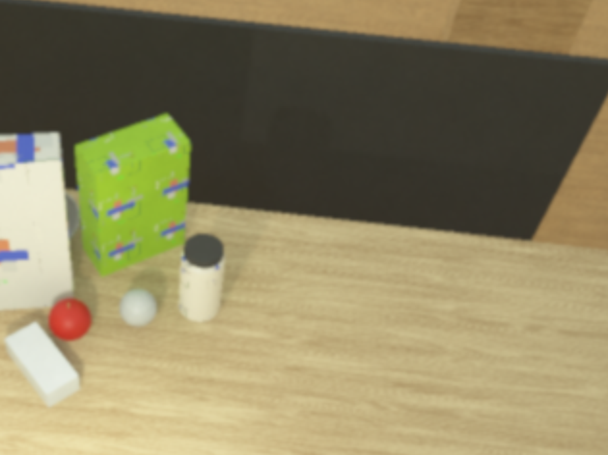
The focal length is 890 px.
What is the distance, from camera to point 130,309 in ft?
4.252

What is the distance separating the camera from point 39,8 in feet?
5.450

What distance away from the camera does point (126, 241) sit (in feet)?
4.473

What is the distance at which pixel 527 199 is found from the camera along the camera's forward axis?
200.5cm

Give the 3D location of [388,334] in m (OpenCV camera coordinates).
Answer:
(0.129, 0.166, 1.395)

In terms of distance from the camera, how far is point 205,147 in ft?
6.269

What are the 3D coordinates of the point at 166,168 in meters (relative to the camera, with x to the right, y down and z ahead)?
(-0.202, -0.087, 1.303)

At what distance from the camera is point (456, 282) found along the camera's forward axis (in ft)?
4.875

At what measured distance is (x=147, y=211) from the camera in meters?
1.343

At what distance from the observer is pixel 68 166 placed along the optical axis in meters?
1.961

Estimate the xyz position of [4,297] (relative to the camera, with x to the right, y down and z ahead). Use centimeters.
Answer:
(-45.1, 10.5, 129.7)

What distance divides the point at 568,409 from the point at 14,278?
2.742ft

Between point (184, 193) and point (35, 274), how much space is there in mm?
260

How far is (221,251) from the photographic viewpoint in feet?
4.167
